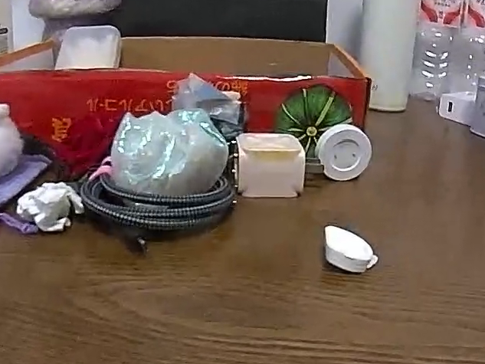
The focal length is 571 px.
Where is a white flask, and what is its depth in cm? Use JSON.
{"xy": [391, 10], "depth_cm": 56.1}
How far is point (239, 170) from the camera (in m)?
0.355
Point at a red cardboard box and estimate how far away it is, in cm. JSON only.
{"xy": [78, 98], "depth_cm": 39.5}
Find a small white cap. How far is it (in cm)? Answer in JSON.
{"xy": [347, 247], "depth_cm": 28.2}
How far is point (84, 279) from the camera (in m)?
0.266
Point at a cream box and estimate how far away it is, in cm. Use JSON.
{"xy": [270, 163], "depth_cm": 35.5}
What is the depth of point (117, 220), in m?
0.293
